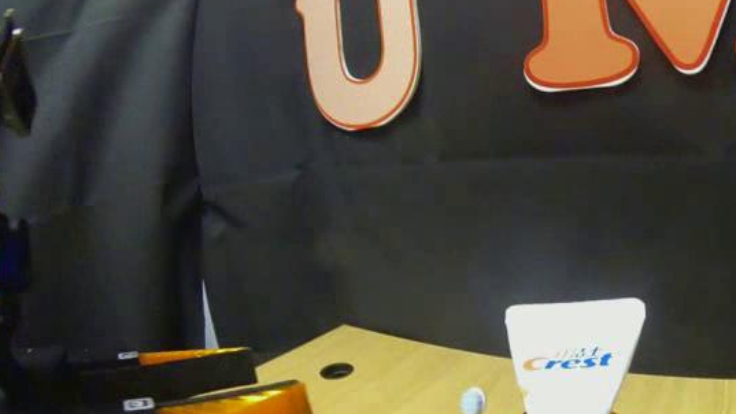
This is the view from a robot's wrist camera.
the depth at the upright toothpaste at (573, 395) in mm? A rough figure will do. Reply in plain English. The depth is 114 mm.
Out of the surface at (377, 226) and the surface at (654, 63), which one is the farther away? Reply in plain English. The surface at (377, 226), I'd say.
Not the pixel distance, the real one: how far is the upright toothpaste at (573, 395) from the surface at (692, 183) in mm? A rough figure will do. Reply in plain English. Best guess: 305 mm.
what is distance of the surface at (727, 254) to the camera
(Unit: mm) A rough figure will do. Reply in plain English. Roughly 297 mm.
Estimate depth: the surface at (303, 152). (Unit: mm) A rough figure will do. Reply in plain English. 695 mm.
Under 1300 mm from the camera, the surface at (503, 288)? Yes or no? yes
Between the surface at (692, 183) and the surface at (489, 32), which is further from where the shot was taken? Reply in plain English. It's the surface at (489, 32).
